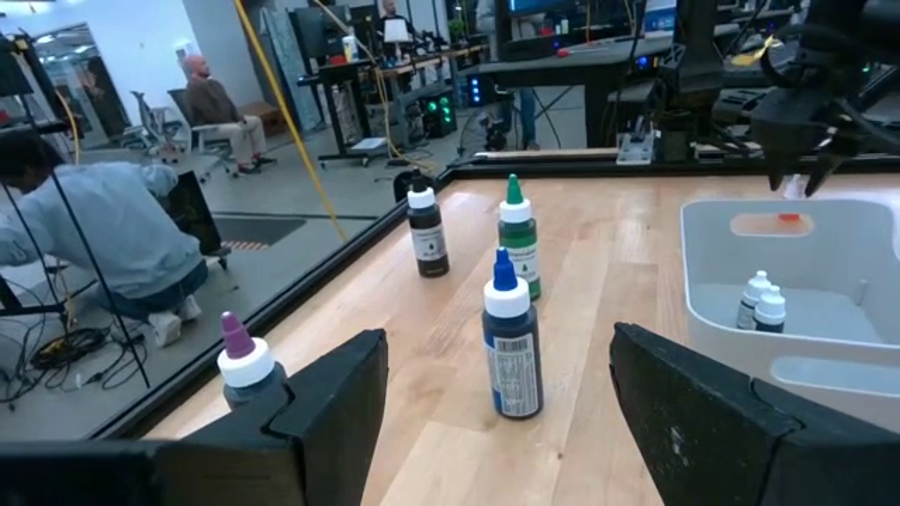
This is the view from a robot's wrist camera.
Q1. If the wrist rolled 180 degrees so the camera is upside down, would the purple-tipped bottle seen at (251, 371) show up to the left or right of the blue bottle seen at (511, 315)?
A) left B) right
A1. B) right

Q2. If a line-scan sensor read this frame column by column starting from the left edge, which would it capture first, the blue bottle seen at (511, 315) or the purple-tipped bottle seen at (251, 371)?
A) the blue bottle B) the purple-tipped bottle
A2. B) the purple-tipped bottle

